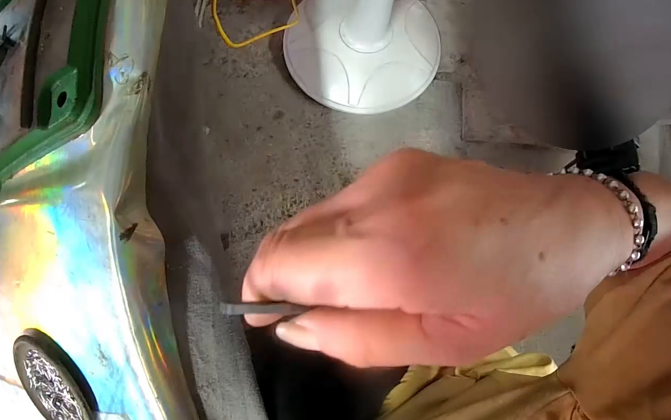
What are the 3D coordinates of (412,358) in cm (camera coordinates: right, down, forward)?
(2.1, 4.4, 8.6)

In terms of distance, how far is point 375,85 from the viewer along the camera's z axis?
66.9 centimetres

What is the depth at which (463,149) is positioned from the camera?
0.756 meters

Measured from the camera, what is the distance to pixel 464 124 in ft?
2.402

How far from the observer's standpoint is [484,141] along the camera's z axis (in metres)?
0.744

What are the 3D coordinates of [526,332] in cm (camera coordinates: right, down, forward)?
(5.9, 3.9, 8.3)

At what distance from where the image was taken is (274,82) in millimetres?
706

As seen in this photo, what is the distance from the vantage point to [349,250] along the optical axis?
0.074m

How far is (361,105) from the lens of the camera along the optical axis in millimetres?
682

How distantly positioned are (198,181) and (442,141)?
0.583 meters

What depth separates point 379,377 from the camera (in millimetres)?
297

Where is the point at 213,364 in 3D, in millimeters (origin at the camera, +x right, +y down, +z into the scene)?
(-115, 137, 256)

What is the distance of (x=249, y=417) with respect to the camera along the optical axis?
10.46 inches
